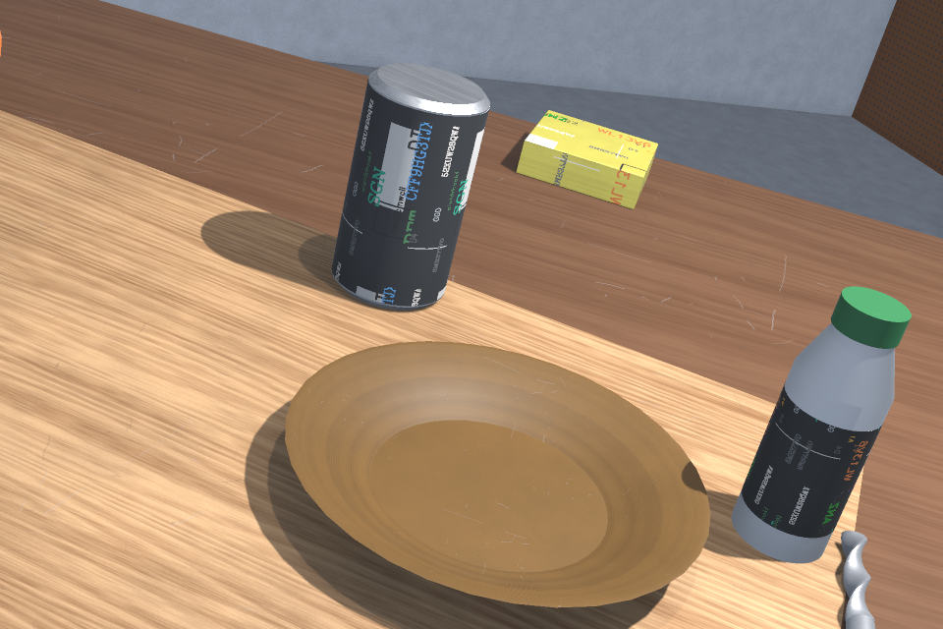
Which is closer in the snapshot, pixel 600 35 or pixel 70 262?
pixel 70 262

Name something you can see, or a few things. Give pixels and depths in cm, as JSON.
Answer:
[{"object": "box", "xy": [587, 158], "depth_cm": 89.3}, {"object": "plate", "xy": [497, 474], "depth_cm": 55.8}]

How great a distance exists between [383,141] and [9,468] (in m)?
0.251

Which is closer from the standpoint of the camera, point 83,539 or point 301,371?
point 83,539

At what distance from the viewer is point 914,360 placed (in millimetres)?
781

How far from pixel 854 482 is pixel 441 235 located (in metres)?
0.250

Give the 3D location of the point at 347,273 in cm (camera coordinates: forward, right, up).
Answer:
(67.6, -6.8, 2.2)

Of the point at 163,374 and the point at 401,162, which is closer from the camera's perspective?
the point at 163,374

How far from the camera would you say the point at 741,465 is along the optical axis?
0.620 meters

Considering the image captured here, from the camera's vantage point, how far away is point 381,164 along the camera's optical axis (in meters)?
0.641

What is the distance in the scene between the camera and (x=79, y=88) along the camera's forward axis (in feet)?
2.826

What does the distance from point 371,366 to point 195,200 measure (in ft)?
0.721

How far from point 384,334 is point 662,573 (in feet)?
0.732

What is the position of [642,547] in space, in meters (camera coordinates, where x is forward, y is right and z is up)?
(0.521, 0.073, -0.099)

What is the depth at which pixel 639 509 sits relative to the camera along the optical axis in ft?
1.801

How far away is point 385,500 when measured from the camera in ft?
1.713

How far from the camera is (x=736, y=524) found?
569 mm

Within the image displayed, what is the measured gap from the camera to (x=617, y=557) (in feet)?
1.693
